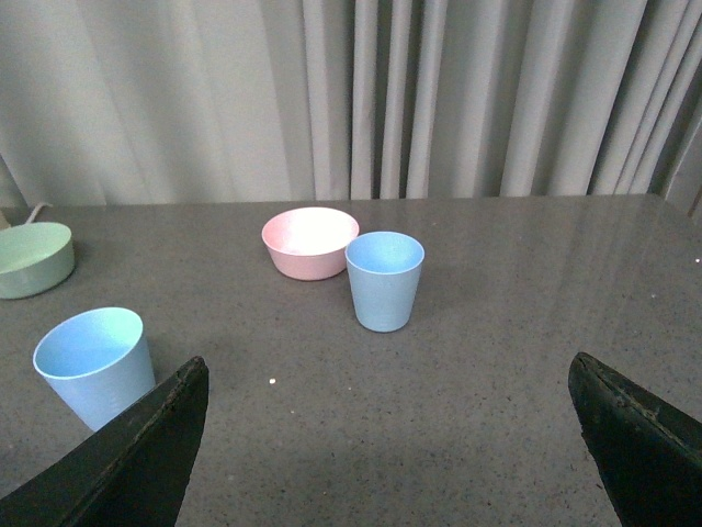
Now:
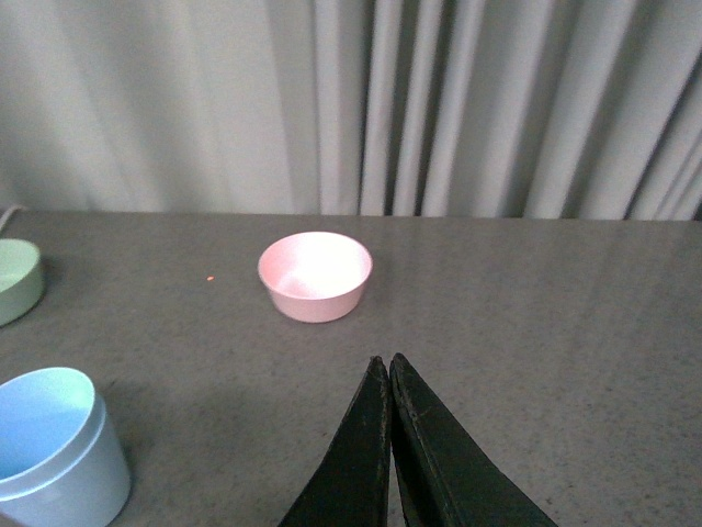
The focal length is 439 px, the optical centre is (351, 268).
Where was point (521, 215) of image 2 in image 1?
[496, 195]
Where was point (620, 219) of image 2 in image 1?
[583, 194]
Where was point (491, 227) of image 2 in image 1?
[468, 204]
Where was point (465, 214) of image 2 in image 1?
[445, 196]
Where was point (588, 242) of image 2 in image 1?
[554, 214]
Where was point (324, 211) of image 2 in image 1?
[318, 197]
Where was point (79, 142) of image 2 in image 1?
[101, 142]
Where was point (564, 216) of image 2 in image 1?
[534, 194]
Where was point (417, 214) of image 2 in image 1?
[402, 197]
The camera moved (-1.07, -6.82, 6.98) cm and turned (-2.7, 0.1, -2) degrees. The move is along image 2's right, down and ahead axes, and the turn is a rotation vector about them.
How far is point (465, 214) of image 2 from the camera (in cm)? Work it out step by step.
Same point in image 1: (445, 196)
Lens distortion: small
Without the rotation = (445, 196) rotated by (2.7, -0.1, 2) degrees = (448, 178)
Disparity in y = 178 − 214 = -36 px
Pixels from centre = 178 − 268 = -90 px
Depth = (focal length × move down − pixels from centre × move ahead) / disparity = (439 × (-6.82) − (-90) × 6.98) / (-36) = (-2993.98 − (-628.2)) / (-36) = -2365.78 / (-36) = 65.7 cm
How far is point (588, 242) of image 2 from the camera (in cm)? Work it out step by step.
Same point in image 1: (554, 214)
Lens distortion: small
Without the rotation = (554, 214) rotated by (2.7, -0.1, 2) degrees = (557, 200)
Disparity in y = 200 − 242 = -42 px
Pixels from centre = 200 − 268 = -68 px
Depth = (focal length × move down − pixels from centre × move ahead) / disparity = (439 × (-6.82) − (-68) × 6.98) / (-42) = (-2993.98 − (-474.64)) / (-42) = -2519.34 / (-42) = 60.0 cm
